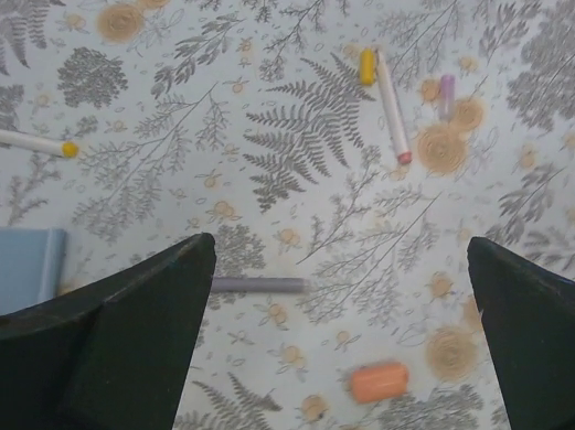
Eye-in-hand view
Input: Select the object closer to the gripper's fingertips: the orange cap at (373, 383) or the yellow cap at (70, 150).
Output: The orange cap
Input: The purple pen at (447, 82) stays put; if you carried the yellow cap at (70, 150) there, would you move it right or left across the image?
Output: Right
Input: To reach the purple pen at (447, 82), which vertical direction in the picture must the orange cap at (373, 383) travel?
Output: Up
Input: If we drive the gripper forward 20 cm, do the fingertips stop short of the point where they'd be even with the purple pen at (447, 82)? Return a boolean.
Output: True
